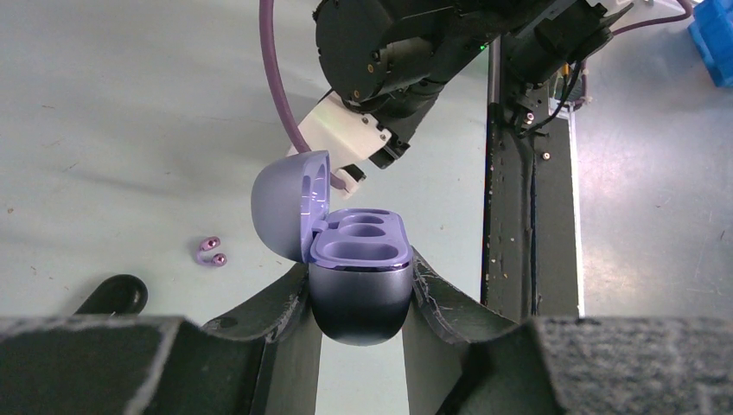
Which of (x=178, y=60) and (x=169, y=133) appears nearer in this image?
(x=169, y=133)

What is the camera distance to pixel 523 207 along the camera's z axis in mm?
454

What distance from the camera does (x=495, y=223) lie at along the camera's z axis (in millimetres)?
438

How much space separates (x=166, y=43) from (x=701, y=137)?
76.8 cm

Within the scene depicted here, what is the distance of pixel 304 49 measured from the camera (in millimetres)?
448

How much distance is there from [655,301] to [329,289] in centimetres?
52.6

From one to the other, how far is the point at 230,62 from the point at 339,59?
0.851 ft

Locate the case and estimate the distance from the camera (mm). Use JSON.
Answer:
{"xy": [360, 259], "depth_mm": 96}

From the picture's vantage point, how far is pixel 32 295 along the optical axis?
1.006 ft

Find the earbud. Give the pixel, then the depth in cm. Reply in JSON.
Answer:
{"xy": [211, 253], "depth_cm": 35.0}

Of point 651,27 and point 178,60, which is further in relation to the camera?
point 651,27

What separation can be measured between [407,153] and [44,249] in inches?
14.26

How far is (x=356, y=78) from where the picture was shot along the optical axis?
0.693 feet

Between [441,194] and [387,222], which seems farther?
[441,194]

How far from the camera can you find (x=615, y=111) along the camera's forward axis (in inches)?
21.58

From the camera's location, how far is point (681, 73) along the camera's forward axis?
617 mm

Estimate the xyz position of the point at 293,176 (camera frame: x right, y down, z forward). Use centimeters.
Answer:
(-1.9, -0.8, 9.1)

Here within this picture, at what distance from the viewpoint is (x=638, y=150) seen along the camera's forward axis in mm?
535

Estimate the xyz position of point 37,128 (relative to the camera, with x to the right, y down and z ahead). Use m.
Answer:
(-0.312, -0.075, 0.347)
